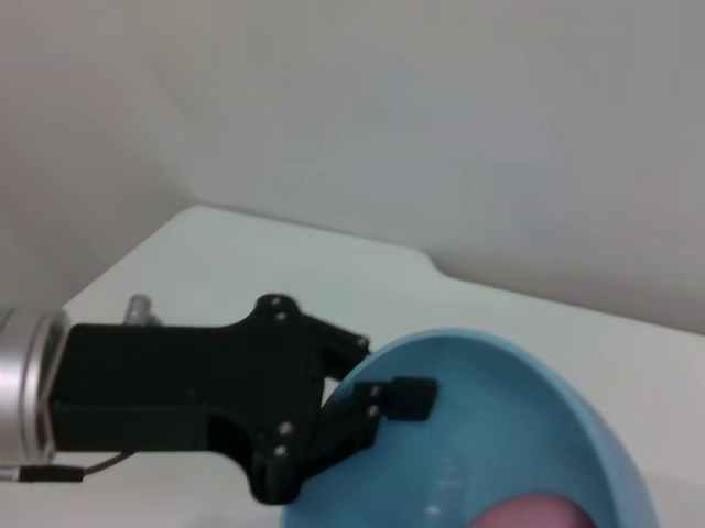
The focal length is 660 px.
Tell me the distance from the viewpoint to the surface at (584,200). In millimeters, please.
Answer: About 430 millimeters
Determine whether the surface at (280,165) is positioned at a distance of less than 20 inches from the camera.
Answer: No
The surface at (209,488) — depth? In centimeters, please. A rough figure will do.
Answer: About 46 centimeters
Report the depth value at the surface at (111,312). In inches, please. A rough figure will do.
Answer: About 27 inches
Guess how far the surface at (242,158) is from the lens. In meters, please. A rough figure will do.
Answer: About 0.66 meters
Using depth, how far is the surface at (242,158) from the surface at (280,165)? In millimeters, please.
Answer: About 51 millimeters
